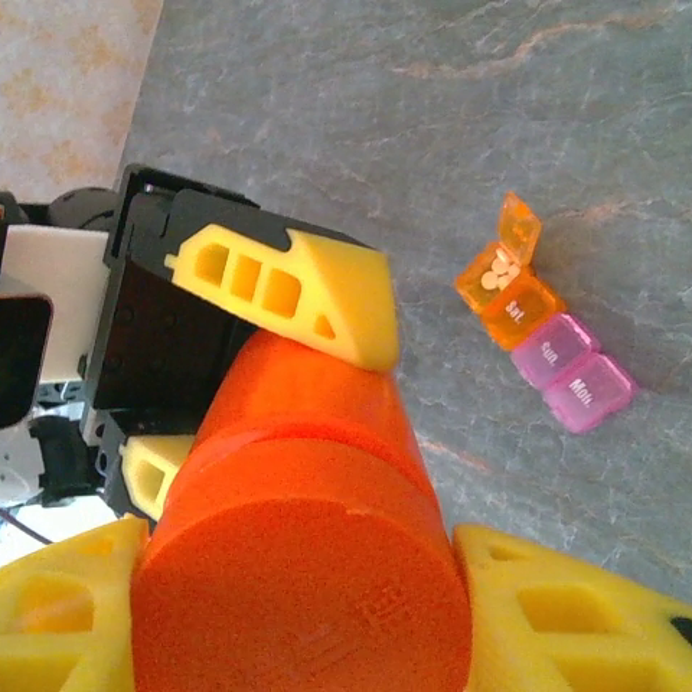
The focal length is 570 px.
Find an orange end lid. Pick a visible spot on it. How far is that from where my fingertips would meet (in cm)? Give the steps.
Where the fingertips would meet: pixel (315, 553), depth ≈ 9.3 cm
Orange end lid: pixel (296, 570), depth ≈ 7.2 cm
Ahead = object depth − fingertip depth = 7.2 − 9.3 = -2.1 cm
Right of the fingertips ≈ -0.3 cm
Down from the fingertips ≈ -0.6 cm
Straight-line distance = √(ahead² + right² + down²) = √((-2.1)² + (-0.3)² + (-0.6)²) = 2.2 cm
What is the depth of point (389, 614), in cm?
7.1
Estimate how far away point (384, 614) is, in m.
0.071
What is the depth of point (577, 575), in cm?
7.2
